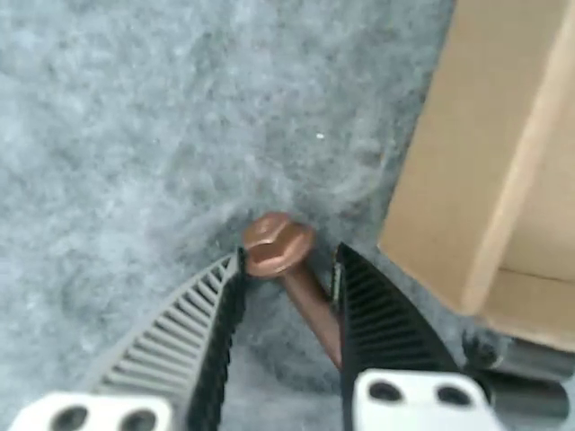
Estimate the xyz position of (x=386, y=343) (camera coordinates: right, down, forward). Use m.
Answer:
(0.023, 0.028, 0.089)

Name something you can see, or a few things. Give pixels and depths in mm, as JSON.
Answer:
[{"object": "bolt", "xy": [278, 244], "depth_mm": 112}]

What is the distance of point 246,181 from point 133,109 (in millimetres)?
37

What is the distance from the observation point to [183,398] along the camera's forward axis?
7.9 cm

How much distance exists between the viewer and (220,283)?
108 mm

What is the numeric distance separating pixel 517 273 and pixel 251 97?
0.104m

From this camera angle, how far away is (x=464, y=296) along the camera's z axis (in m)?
0.087

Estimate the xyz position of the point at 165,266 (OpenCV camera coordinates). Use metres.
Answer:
(-0.036, 0.016, 0.126)

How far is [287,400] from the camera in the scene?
0.142 m

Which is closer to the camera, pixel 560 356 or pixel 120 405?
pixel 120 405

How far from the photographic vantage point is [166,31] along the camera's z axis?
106mm

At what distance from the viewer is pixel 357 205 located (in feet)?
0.414

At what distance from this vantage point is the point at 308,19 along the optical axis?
0.109 m

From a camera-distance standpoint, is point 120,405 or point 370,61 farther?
point 370,61

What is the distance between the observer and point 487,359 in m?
0.139

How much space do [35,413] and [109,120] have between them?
0.239ft

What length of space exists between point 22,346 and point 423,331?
12.3 cm
